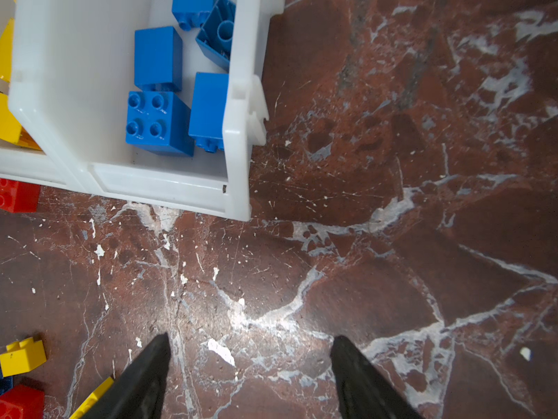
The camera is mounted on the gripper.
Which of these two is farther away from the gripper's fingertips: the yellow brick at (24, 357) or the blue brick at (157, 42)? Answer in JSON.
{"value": "yellow brick"}
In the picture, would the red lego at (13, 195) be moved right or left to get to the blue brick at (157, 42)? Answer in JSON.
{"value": "right"}
